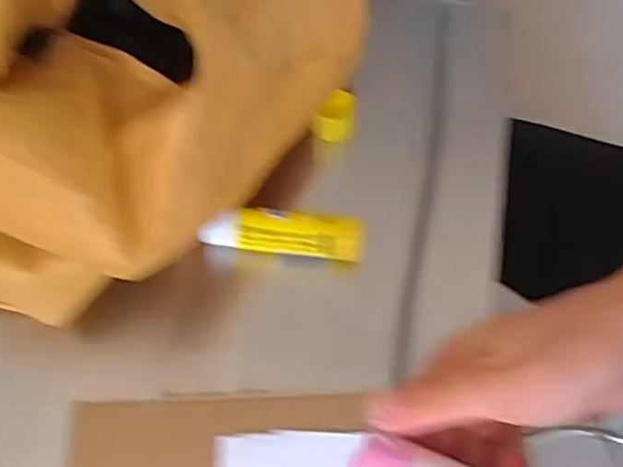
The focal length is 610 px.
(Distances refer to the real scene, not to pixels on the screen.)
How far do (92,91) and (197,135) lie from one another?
63 mm

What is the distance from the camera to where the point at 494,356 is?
0.776 ft

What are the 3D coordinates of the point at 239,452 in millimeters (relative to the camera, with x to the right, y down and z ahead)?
(-43, 130, 363)

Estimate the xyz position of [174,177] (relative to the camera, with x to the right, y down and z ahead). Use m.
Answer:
(-0.072, -0.030, 0.319)

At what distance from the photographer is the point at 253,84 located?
1.171ft

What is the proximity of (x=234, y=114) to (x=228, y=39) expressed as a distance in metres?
0.041

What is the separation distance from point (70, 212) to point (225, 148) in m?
0.096

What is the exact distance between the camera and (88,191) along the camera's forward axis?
0.292 m

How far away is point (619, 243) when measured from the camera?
487 mm

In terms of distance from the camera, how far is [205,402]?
14.96 inches

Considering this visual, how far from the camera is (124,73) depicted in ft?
1.202

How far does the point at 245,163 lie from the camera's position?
0.373 m

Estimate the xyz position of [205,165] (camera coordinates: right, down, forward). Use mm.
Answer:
(-58, -37, 334)

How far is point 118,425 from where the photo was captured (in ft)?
1.208

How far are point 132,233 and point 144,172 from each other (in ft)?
0.104

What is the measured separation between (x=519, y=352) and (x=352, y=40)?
11.67 inches

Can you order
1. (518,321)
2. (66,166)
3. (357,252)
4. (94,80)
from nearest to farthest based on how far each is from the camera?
1. (518,321)
2. (66,166)
3. (94,80)
4. (357,252)

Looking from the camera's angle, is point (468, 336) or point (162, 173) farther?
point (162, 173)

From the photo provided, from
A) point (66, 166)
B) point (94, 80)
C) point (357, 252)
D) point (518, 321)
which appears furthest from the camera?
point (357, 252)

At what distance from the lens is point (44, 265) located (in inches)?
12.84

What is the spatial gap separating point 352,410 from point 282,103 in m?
0.200

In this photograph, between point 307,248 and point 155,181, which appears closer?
point 155,181
